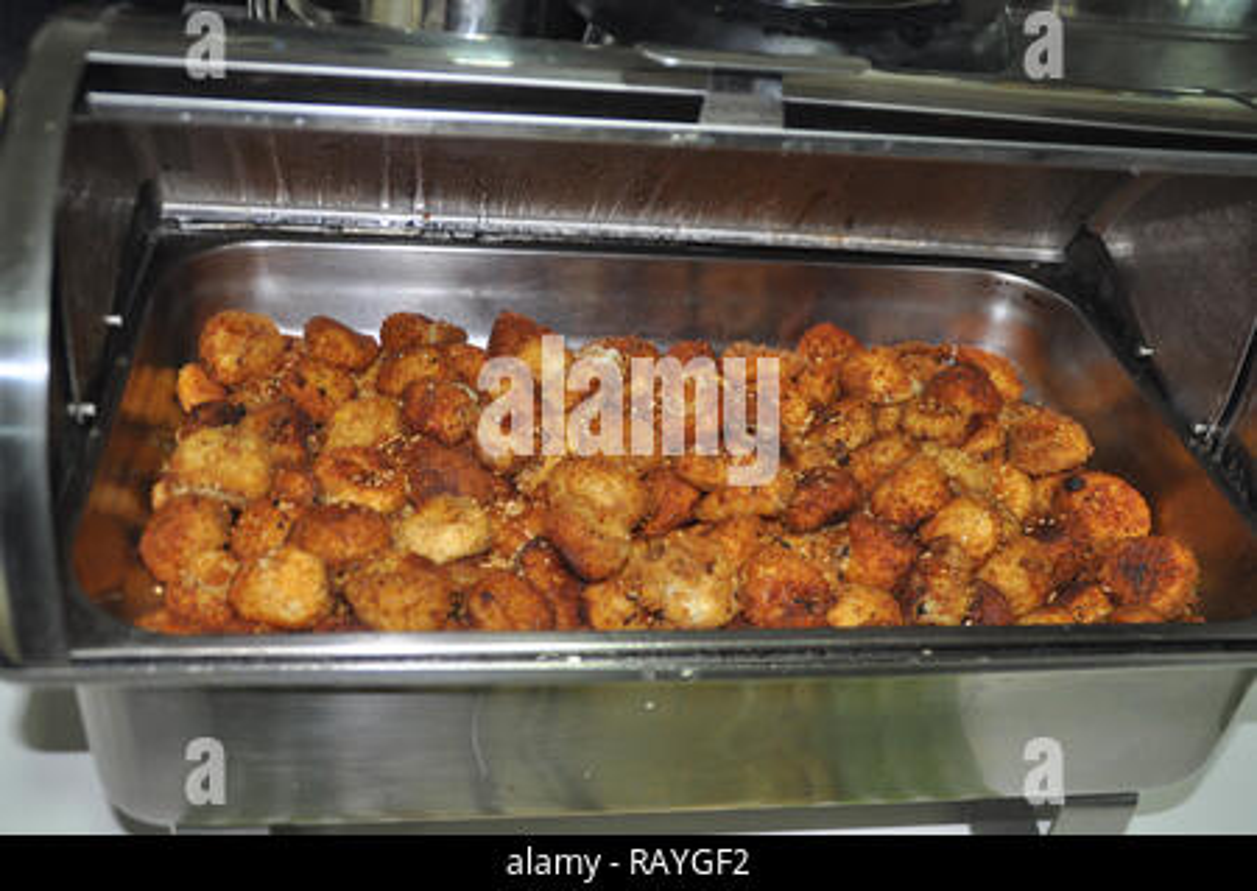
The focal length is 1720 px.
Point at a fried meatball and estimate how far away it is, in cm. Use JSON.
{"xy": [593, 512], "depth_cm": 71.9}
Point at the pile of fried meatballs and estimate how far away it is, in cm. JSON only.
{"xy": [632, 537], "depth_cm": 74.0}
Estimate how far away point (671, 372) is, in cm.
80.0
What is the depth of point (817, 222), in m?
0.84
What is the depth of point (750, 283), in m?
0.84
